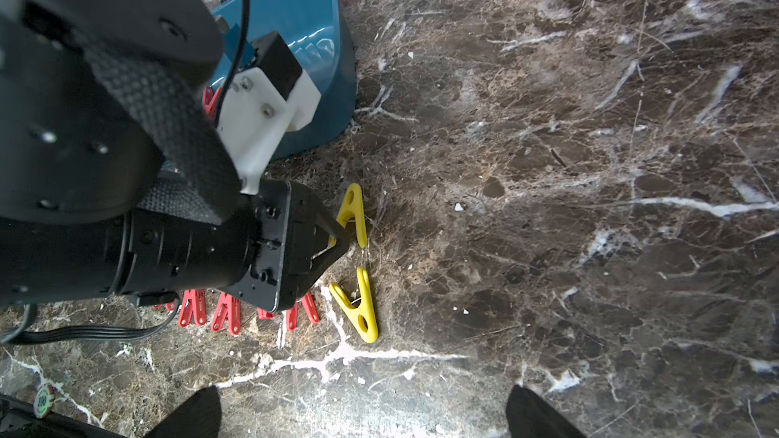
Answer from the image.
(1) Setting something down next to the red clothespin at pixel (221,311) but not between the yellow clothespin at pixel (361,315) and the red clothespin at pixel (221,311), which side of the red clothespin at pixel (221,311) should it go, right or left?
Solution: Left
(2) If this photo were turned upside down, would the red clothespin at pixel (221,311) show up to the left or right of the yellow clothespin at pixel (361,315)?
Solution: Right
